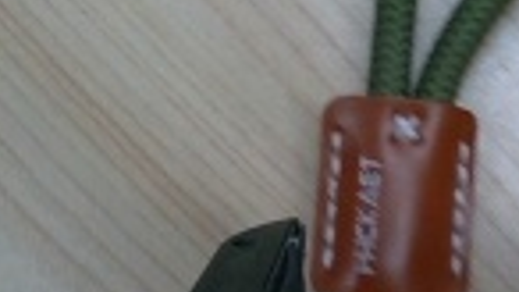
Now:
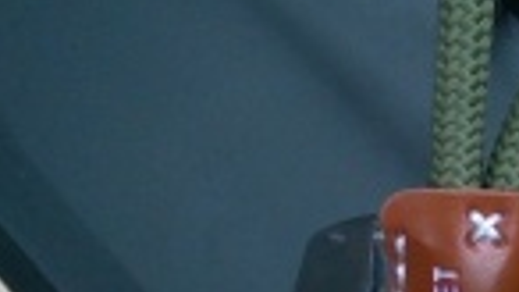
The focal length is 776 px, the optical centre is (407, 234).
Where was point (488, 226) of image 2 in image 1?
moved
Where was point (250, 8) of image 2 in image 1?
out of view
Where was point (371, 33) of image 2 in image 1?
out of view
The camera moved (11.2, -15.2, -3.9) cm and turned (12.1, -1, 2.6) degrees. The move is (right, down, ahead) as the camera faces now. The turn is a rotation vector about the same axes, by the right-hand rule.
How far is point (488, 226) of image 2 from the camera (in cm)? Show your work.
Match in image 1: it moved, so can't triangulate
Depth ~ 9.9 cm
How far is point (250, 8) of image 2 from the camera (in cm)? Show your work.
Match in image 1: out of view, so can't triangulate
Depth ~ 23.1 cm
